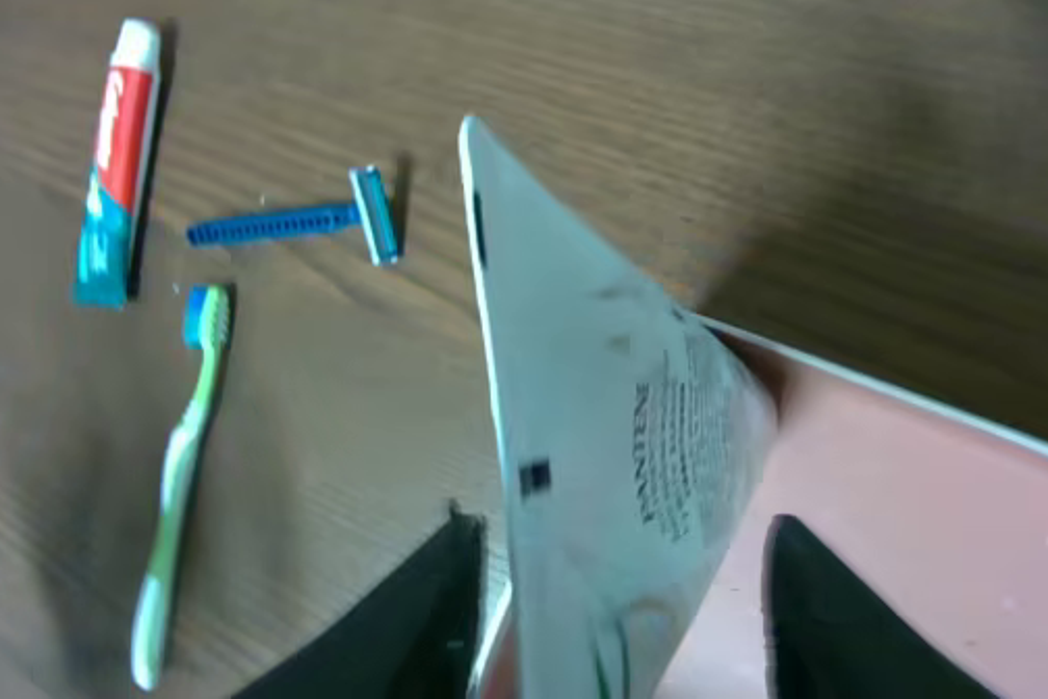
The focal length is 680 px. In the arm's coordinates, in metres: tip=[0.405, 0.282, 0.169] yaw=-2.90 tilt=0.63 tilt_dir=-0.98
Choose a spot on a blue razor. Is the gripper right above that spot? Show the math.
Blue razor: at (308, 221)
Going straight down, the gripper lands at: (734, 482)
Error right in the image: about -0.197 m
Error up in the image: about 0.116 m
Image right, in the arm's axes = (cos(yaw), sin(yaw)) = (cos(-2.90), sin(-2.90)) = (-0.971, -0.239)
Image up, in the arm's axes = (-sin(yaw), cos(yaw)) = (0.239, -0.971)
Move = error right * image right + error up * image up = -0.197 * (-0.971, -0.239) + 0.116 * (0.239, -0.971) = (0.219, -0.066) m
Target = tip + move = (0.405, 0.282) + (0.219, -0.066) = (0.624, 0.216) m
Distance to move = sqrt(0.219^2 + (-0.066)^2) = 0.229 m
Lined up (within 0.02 m)? 0.229 >= 0.02, so no
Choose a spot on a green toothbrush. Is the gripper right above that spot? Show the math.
Green toothbrush: at (206, 323)
Going straight down, the gripper lands at: (734, 482)
Error right in the image: about -0.245 m
Error up in the image: about 0.067 m
Image right, in the arm's axes = (cos(yaw), sin(yaw)) = (cos(-2.90), sin(-2.90)) = (-0.971, -0.239)
Image up, in the arm's axes = (-sin(yaw), cos(yaw)) = (0.239, -0.971)
Move = error right * image right + error up * image up = -0.245 * (-0.971, -0.239) + 0.067 * (0.239, -0.971) = (0.254, -0.007) m
Target = tip + move = (0.405, 0.282) + (0.254, -0.007) = (0.659, 0.275) m
Distance to move = sqrt(0.254^2 + (-0.007)^2) = 0.254 m
Lined up (within 0.02 m)? 0.254 >= 0.02, so no
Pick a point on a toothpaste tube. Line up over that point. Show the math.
Toothpaste tube: at (134, 67)
Going straight down, the gripper lands at: (734, 482)
Error right in the image: about -0.295 m
Error up in the image: about 0.197 m
Image right, in the arm's axes = (cos(yaw), sin(yaw)) = (cos(-2.90), sin(-2.90)) = (-0.971, -0.239)
Image up, in the arm's axes = (-sin(yaw), cos(yaw)) = (0.239, -0.971)
Move = error right * image right + error up * image up = -0.295 * (-0.971, -0.239) + 0.197 * (0.239, -0.971) = (0.334, -0.121) m
Target = tip + move = (0.405, 0.282) + (0.334, -0.121) = (0.739, 0.161) m
Distance to move = sqrt(0.334^2 + (-0.121)^2) = 0.355 m
Lined up before moving (within 0.02 m)? 0.355 >= 0.02, so no
